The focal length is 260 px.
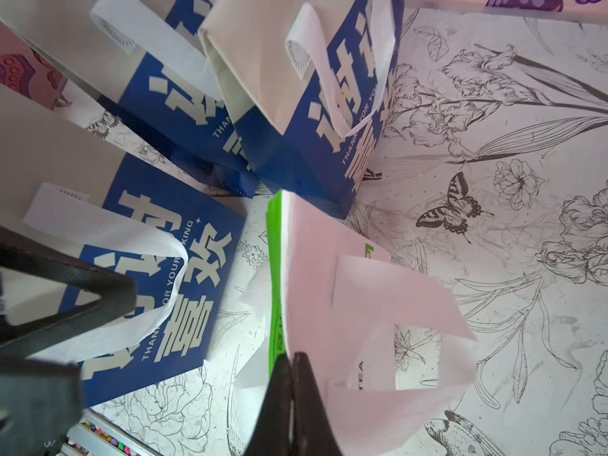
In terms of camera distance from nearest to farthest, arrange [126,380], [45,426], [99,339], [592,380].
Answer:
[45,426]
[99,339]
[126,380]
[592,380]

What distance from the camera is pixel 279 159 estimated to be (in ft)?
0.789

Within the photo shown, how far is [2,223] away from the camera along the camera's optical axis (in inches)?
5.60

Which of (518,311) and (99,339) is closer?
(99,339)

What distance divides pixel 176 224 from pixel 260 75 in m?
0.168

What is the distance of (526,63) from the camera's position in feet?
1.233

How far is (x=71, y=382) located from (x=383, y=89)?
273mm

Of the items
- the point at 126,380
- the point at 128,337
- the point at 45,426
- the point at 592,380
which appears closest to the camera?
the point at 45,426

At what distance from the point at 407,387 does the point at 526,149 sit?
32.4 centimetres

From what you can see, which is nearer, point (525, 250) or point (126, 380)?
point (126, 380)

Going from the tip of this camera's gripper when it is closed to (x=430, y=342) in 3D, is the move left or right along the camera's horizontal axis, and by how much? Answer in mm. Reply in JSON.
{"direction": "right", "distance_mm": 157}

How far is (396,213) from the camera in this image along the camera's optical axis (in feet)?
1.175

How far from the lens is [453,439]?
0.299 metres

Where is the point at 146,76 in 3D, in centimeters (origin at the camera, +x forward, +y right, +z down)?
(21.4, -13.8, -12.3)

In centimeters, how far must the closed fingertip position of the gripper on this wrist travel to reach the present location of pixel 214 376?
30.9

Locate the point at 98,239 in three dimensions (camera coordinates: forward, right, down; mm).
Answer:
(182, -153, 8)

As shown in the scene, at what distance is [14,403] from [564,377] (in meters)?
0.442

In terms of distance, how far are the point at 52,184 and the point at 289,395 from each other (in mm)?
197

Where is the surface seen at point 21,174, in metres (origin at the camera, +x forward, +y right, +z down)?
(0.148, -0.174, -0.031)

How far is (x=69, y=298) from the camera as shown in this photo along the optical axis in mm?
183

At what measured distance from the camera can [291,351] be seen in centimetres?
8.8

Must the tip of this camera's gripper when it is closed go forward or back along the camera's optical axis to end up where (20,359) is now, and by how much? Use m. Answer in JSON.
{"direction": "back", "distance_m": 0.036}

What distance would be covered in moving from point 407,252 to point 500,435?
203 mm

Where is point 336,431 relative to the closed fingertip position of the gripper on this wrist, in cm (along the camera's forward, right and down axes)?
(1.5, 1.8, 3.1)

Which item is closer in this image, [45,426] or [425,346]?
[45,426]

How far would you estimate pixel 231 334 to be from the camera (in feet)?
1.157

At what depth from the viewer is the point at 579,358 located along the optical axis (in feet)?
0.985
